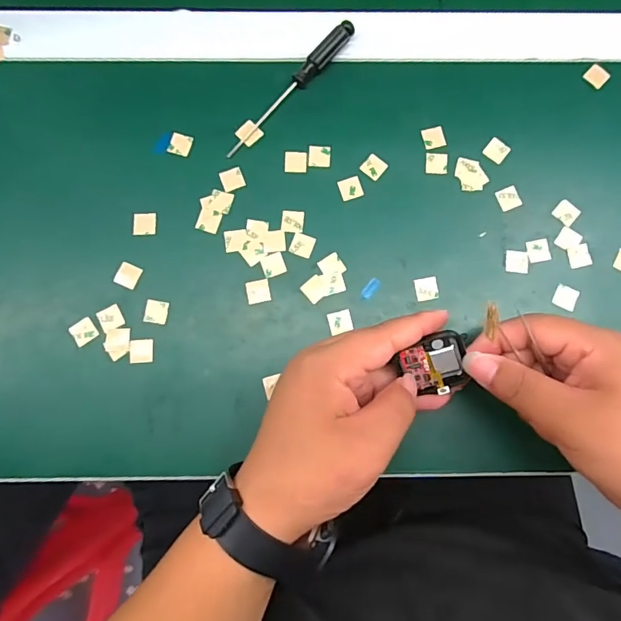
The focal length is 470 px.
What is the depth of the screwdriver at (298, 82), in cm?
34.0
